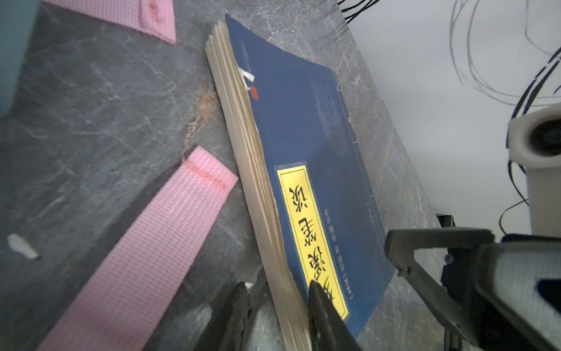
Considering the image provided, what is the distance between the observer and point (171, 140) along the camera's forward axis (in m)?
0.093

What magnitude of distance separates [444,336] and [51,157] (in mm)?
378

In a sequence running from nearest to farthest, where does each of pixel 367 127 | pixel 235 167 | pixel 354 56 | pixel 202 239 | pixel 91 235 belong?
pixel 91 235 → pixel 202 239 → pixel 235 167 → pixel 367 127 → pixel 354 56

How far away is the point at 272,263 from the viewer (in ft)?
0.325

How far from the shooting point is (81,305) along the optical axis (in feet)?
0.211

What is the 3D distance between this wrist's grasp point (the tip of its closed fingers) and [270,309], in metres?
0.019

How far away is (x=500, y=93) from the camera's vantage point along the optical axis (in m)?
0.258

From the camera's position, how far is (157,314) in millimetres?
76

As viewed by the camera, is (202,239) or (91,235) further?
(202,239)

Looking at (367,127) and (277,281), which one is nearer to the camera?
(277,281)

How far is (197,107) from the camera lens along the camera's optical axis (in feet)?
0.347

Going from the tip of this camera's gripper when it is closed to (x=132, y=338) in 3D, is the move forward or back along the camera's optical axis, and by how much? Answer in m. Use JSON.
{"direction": "back", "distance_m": 0.024}

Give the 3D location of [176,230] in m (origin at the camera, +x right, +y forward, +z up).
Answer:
(-0.045, 0.086, -0.021)

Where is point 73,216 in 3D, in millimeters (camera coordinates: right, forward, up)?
(-71, 68, -12)

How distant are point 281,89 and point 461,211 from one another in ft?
1.372

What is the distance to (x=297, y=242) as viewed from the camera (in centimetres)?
10.1

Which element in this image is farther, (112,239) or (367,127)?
(367,127)

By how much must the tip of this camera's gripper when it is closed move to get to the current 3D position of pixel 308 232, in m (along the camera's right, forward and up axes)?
(0.017, 0.014, 0.023)

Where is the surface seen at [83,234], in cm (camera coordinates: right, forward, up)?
(-6.8, 6.8, -1.8)

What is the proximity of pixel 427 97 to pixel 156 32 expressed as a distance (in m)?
0.360

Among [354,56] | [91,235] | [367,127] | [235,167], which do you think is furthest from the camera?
[354,56]

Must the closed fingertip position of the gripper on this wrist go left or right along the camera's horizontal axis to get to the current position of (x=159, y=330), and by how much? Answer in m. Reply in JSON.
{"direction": "left", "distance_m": 0.045}

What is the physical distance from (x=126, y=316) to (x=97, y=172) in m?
0.051

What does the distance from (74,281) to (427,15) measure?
0.404 meters

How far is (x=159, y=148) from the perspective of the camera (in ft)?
0.293

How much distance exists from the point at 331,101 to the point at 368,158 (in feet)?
0.278

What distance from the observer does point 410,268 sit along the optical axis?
11.5 cm
